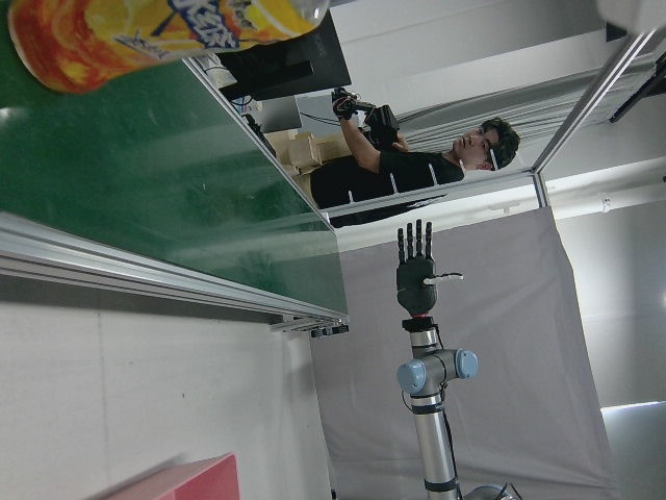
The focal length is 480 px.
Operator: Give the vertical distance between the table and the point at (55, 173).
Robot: 0mm.
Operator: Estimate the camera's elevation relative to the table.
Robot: 203mm.
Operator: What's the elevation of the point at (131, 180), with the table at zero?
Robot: 0mm.
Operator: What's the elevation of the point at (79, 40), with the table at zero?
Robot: 42mm.
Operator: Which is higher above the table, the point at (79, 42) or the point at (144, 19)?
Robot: The point at (144, 19).
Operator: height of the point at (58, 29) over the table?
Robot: 34mm.
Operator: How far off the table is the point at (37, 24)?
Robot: 22mm.
